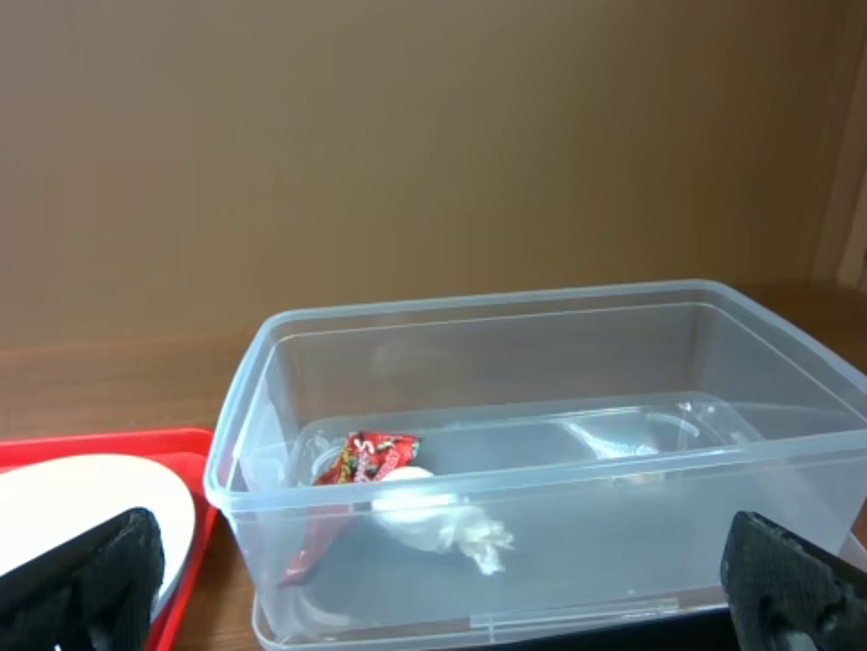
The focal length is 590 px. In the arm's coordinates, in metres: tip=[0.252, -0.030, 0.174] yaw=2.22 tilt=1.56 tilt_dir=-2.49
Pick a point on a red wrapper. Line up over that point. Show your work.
Red wrapper: at (378, 452)
Where the gripper would land: below the picture
Offset right in the picture ~ -0.051 m
Offset up in the picture ~ 0.243 m
Picture right, in the arm's axes = (cos(yaw), sin(yaw)) = (cos(2.22), sin(2.22)) = (-0.605, 0.797)
Picture up, in the arm's axes = (-sin(yaw), cos(yaw)) = (-0.797, -0.605)
Move = offset right * picture right + offset up * picture up = -0.051 * (-0.605, 0.797) + 0.243 * (-0.797, -0.605) = (-0.163, -0.188) m
New position = tip + move = (0.252, -0.030) + (-0.163, -0.188) = (0.089, -0.218) m
Distance to move = sqrt((-0.163)**2 + (-0.188)**2) = 0.249 m
Lined up already (within 0.02 m)? 0.249 >= 0.02, so no
